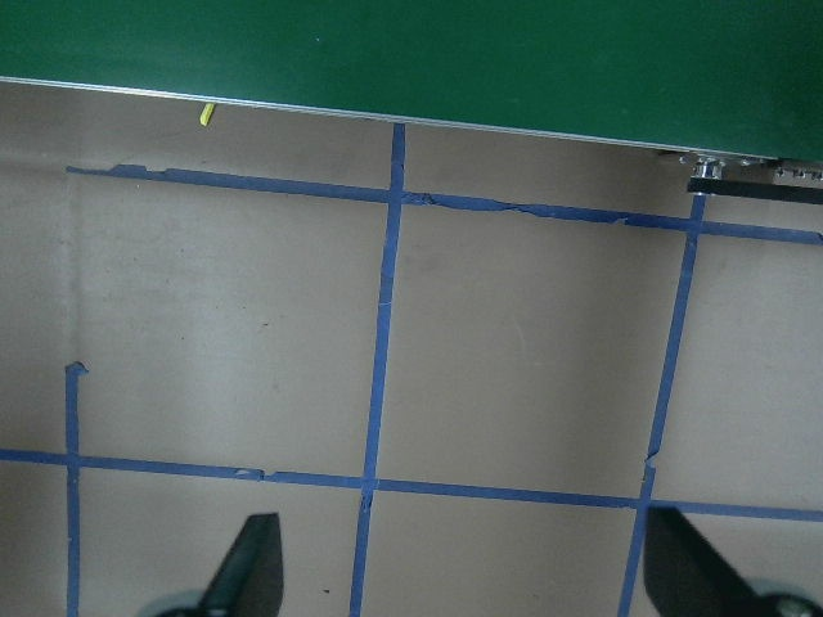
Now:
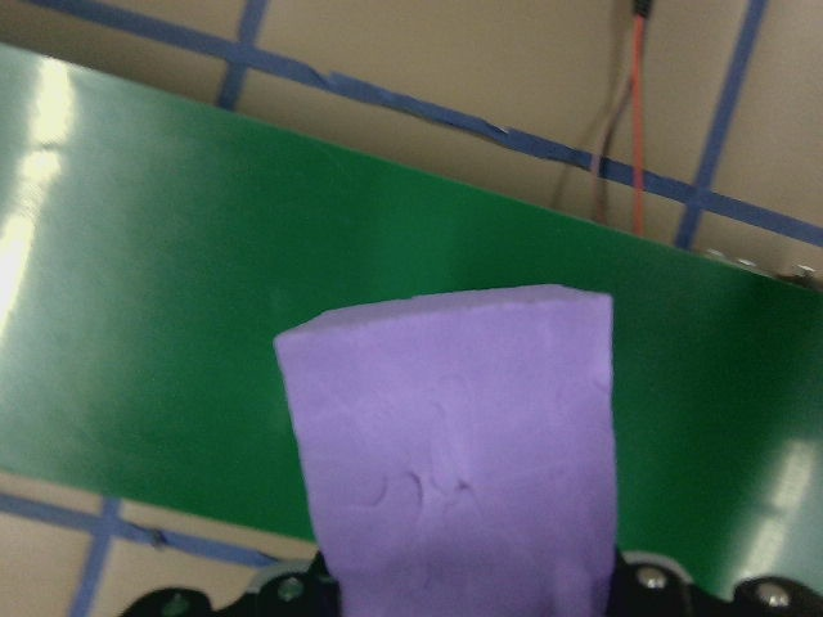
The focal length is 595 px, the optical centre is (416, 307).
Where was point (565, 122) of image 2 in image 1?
out of view
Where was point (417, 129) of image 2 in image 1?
out of view
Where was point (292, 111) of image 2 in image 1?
out of view
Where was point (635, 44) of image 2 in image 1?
out of view
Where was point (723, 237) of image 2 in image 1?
out of view
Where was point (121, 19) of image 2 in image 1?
out of view
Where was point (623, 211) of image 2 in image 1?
out of view
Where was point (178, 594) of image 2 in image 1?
on the gripper
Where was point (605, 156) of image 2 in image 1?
out of view
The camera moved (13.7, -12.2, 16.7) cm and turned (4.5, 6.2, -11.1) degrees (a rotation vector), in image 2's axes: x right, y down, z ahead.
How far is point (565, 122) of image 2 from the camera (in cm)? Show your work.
Same point in image 1: out of view, so can't triangulate
Depth by eye ~ 29.7 cm
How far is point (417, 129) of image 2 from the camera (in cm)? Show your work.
Same point in image 1: out of view, so can't triangulate
Depth by eye ~ 29.0 cm
